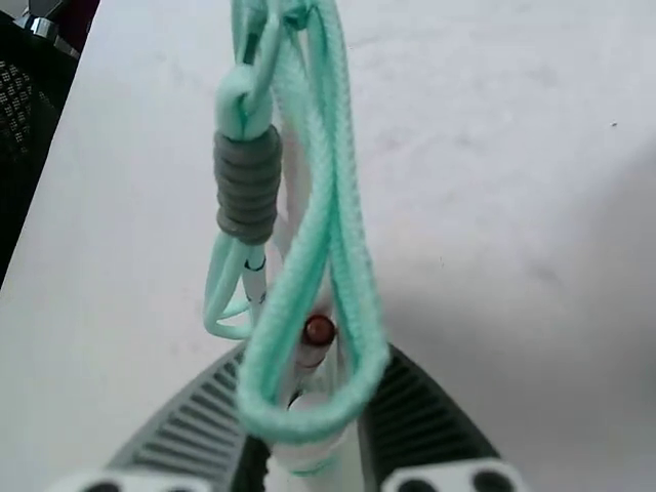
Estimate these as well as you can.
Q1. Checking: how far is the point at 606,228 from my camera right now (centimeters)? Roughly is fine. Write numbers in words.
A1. Twenty centimetres

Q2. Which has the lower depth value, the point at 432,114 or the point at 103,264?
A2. The point at 432,114

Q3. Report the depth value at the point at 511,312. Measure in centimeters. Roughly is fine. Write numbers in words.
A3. Twenty-one centimetres

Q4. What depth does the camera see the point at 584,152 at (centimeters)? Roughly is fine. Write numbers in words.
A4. Twenty-one centimetres

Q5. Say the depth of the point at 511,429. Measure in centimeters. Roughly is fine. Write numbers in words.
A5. Twenty-one centimetres

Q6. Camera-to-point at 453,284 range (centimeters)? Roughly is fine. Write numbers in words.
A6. Twenty-three centimetres

